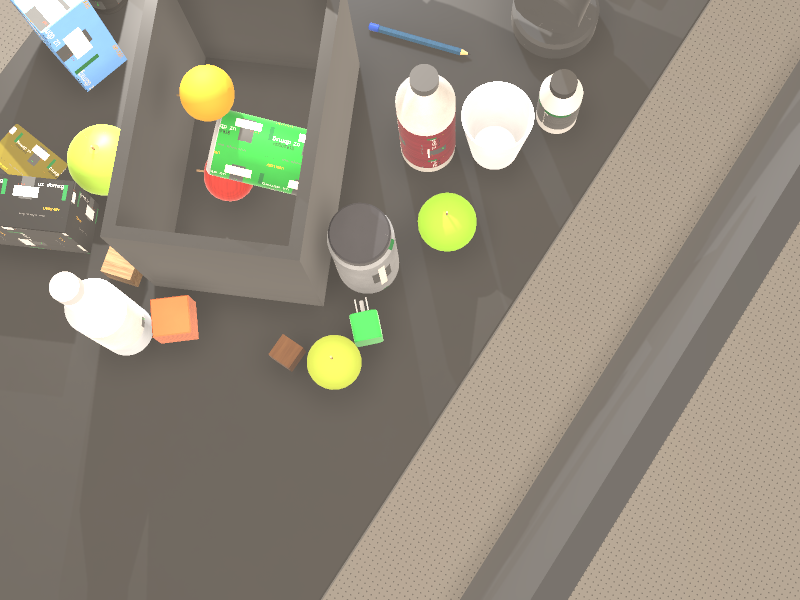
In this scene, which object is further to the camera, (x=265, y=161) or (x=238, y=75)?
(x=238, y=75)

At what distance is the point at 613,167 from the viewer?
231.9 cm

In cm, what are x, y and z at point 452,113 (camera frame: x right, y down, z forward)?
(5.6, -19.8, 126.0)

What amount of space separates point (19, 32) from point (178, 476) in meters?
1.430

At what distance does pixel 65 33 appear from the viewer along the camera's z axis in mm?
1307

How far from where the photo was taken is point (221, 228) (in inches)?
54.78

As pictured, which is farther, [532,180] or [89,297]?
[532,180]

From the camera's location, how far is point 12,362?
4.501 ft

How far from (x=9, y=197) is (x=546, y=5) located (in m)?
0.631

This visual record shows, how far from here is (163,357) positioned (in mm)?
1365

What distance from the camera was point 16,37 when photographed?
7.975 feet

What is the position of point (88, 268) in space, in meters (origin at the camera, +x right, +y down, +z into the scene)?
(-0.366, -0.037, 1.391)

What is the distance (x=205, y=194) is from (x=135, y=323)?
0.630ft

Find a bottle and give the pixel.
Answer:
(426, 119)

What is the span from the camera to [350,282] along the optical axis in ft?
4.352

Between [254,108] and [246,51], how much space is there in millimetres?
67

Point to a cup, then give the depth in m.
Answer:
[497,123], 1.396 m

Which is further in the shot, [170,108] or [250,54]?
[250,54]

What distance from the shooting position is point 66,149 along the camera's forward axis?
142.3 cm
